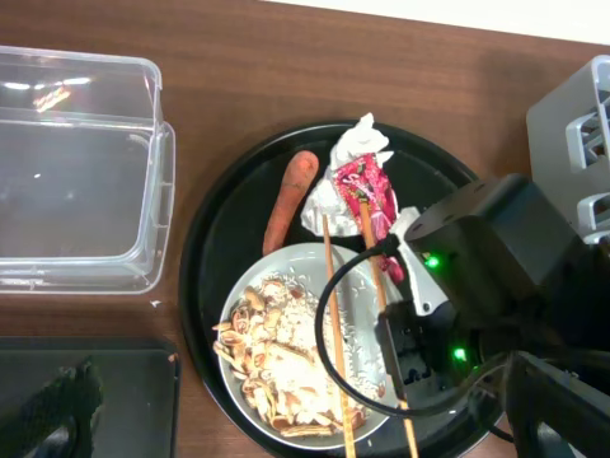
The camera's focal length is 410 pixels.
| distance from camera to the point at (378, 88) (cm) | 53 |
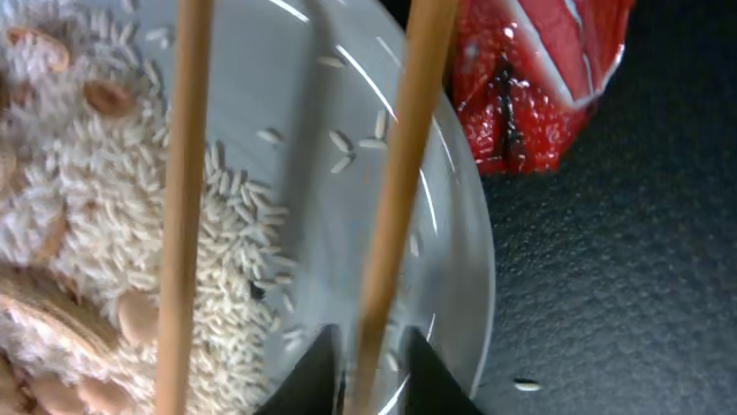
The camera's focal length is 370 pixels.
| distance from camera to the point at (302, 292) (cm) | 11 |
